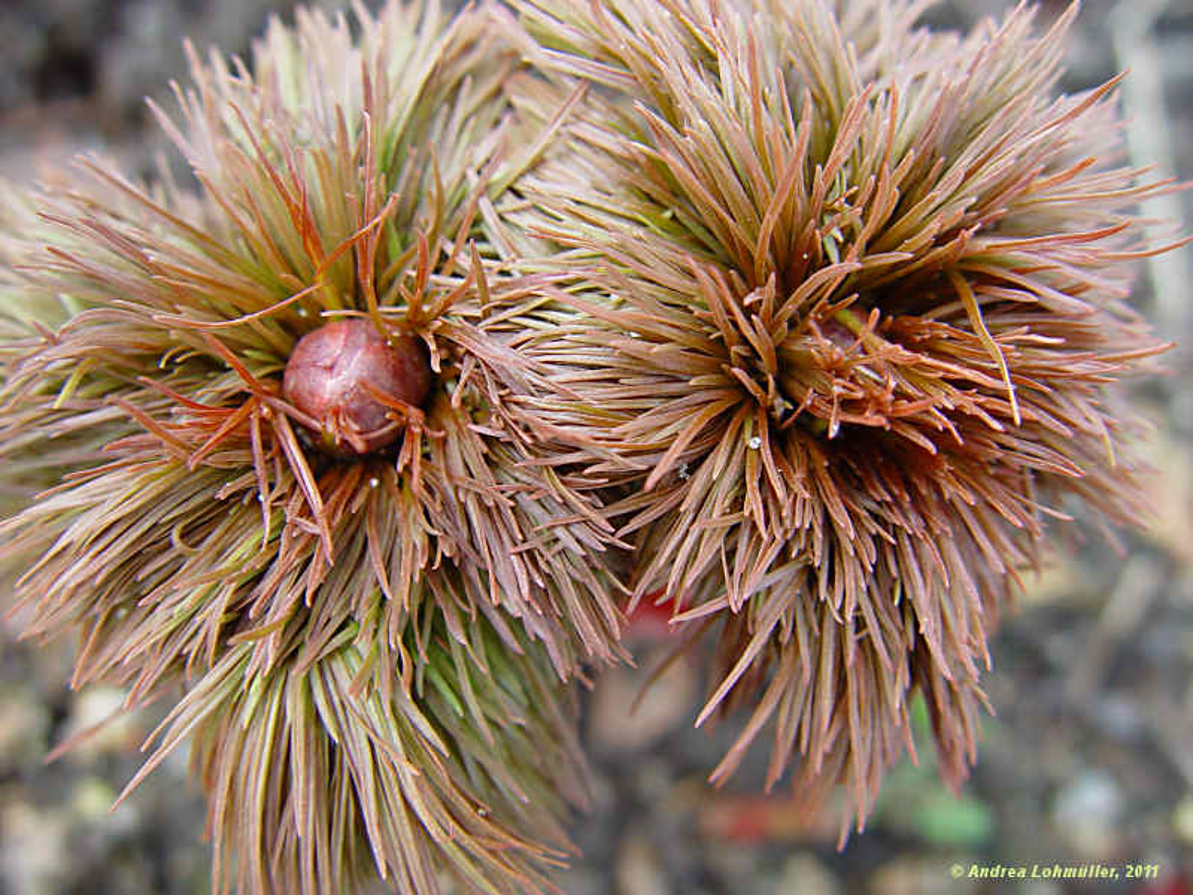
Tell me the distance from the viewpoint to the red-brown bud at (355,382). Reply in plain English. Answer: Estimated at 88 mm.
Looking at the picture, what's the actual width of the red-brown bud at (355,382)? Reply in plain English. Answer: Something like 13 mm.
